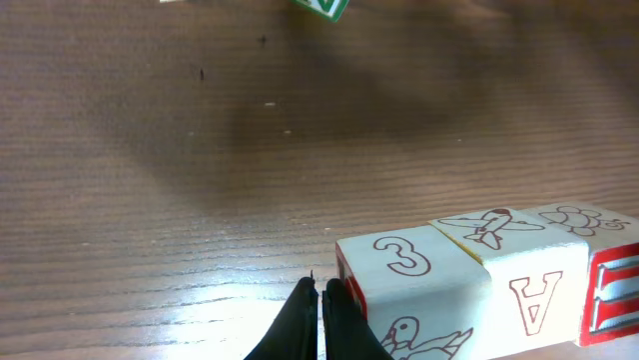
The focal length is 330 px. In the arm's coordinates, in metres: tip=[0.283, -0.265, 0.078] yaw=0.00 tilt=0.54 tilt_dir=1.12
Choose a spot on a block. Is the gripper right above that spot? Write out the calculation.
Block: pixel (609, 229)
Spot straight below the gripper: (281, 245)
Offset right in the picture ≈ 0.081 m
Offset up in the picture ≈ 0.020 m
Picture right, in the arm's axes = (cos(yaw), sin(yaw)) = (cos(0.00), sin(0.00)) = (1.000, 0.000)
Picture up, in the arm's axes = (-sin(yaw), cos(yaw)) = (0.000, 1.000)
Move = offset right × picture right + offset up × picture up = 0.081 × (1.000, 0.000) + 0.020 × (0.000, 1.000) = (0.081, 0.020) m
Target = tip + move = (0.283, -0.265) + (0.081, 0.020) = (0.364, -0.245) m
Length of the move = √(0.081² + 0.020²) = 0.083 m
Lined up (within 0.02 m)? 0.083 ≥ 0.02, so no
